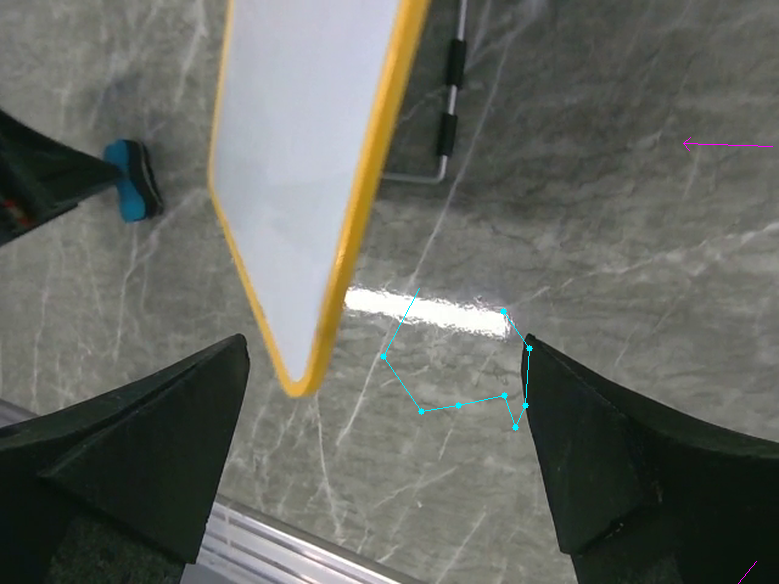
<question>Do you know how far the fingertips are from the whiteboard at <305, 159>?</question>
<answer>The whiteboard at <305, 159> is 8.0 cm away.</answer>
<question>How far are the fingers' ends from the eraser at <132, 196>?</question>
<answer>That's about 37.7 cm.</answer>
